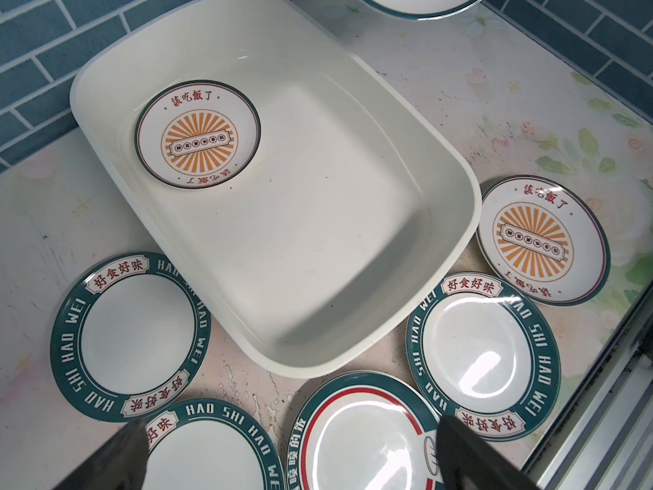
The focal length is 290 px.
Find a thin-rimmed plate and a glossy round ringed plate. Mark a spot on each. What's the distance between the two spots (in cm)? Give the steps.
Thin-rimmed plate: at (361, 447), depth ≈ 33.1 cm
Glossy round ringed plate: at (131, 330), depth ≈ 35.7 cm
Offset in the image plane ≈ 29.7 cm
Depth offset = 35.7 − 33.1 = 2.6 cm
Total distance = √(offset in the image plane² + depth offset²) = √(29.7² + 2.6²) = 29.8 cm
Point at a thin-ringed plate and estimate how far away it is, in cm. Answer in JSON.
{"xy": [542, 239], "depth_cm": 42.4}
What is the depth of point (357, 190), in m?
0.422
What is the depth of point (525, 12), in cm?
56.8
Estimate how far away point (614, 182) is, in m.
0.463
